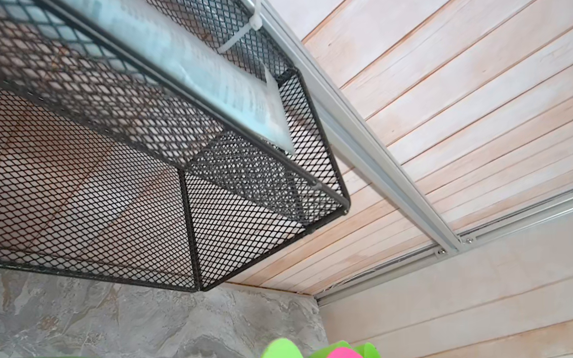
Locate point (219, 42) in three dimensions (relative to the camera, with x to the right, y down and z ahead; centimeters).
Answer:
(-4.3, -7.6, 21.4)

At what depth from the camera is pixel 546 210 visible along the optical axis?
771 millimetres

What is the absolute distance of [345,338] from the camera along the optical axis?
91.9 cm

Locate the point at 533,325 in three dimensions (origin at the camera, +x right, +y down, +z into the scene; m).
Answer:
(0.519, 0.296, 0.736)

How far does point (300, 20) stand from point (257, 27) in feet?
0.306

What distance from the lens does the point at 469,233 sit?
0.828 meters

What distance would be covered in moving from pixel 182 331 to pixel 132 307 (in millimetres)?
95

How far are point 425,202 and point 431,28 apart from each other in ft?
0.906

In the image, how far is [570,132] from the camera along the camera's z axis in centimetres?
58.3

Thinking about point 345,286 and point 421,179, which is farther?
point 345,286

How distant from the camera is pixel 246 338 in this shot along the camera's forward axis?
24.26 inches

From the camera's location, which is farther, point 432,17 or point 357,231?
point 357,231

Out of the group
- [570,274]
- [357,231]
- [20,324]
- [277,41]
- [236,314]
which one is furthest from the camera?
[570,274]

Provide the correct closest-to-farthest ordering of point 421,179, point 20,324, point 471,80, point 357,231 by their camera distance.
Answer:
1. point 20,324
2. point 471,80
3. point 421,179
4. point 357,231

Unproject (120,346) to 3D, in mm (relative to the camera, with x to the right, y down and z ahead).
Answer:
(-227, 214, 403)

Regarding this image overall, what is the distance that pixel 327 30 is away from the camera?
12.04 inches

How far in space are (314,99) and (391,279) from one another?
73.5 centimetres

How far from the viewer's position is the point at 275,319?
0.724 metres

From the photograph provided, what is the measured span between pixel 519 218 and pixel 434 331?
0.991 ft

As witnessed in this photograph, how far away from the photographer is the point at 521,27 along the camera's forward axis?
0.382 metres

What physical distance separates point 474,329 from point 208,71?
865mm

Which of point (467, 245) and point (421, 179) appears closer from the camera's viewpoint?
point (421, 179)

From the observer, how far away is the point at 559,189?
753mm
